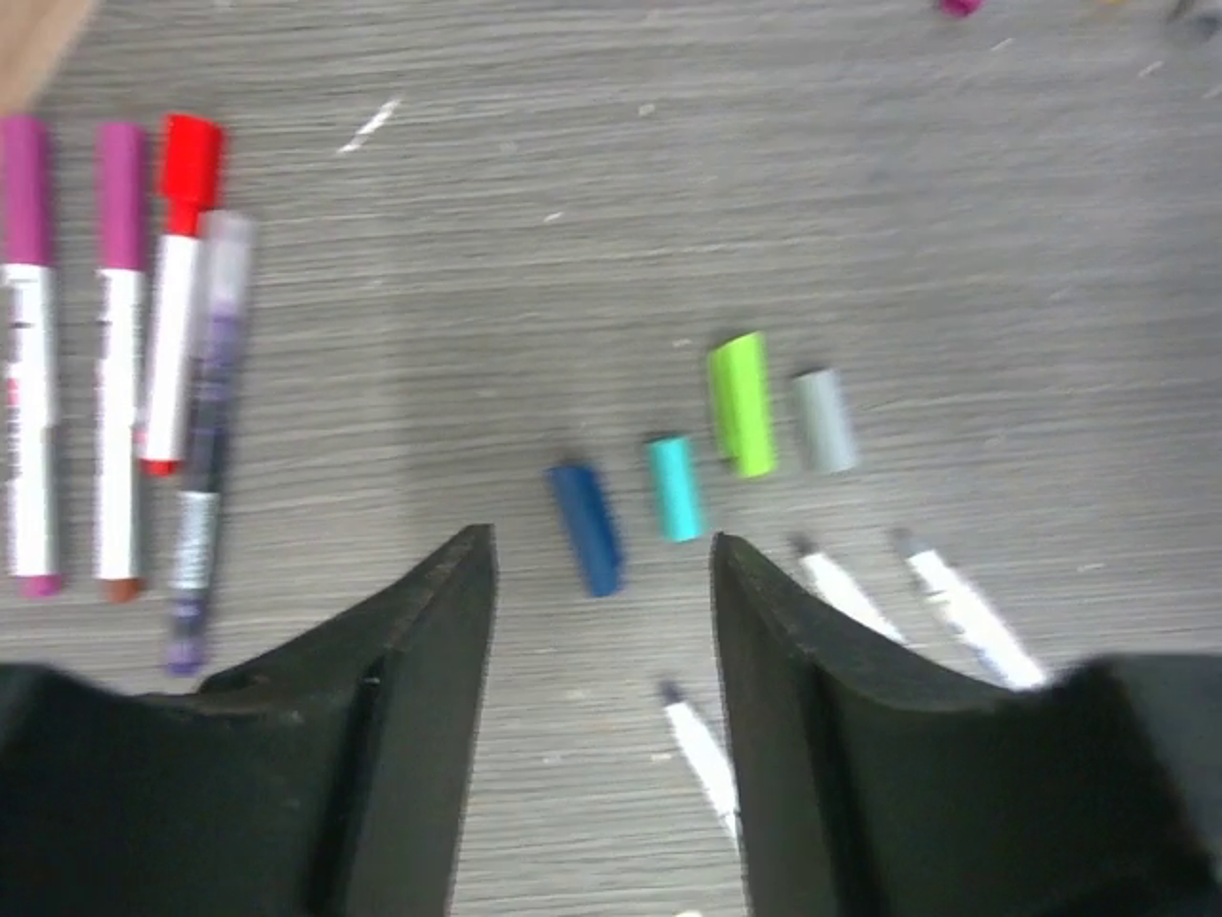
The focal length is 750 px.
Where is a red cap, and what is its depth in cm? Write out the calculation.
Location: (193, 138)
Edge pixels: (186, 233), (195, 117)
Apparent span = sqrt((195 - 186)^2 + (233 - 117)^2) = 116 px
Physical span: about 3.3 cm
Depth = focal length * physical span / apparent span = 750 * 3.3 / 116 = 21.3 cm
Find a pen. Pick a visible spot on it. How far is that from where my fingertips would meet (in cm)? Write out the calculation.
Where the fingertips would meet: at (600, 546), depth: about 14.9 cm
Pen: at (231, 234), depth: about 22.0 cm
Forward = object depth - fingertip depth = 22.0 - 14.9 = 7.1 cm
Right of the fingertips: about -11.0 cm
Down from the fingertips: about -8.4 cm
Distance = sqrt(forward^2 + right^2 + down^2) = sqrt(7.1^2 + (-11.0)^2 + (-8.4)^2) = 15.6 cm
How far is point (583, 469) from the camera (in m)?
0.223
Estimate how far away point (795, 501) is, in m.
0.233
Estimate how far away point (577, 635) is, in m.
0.236
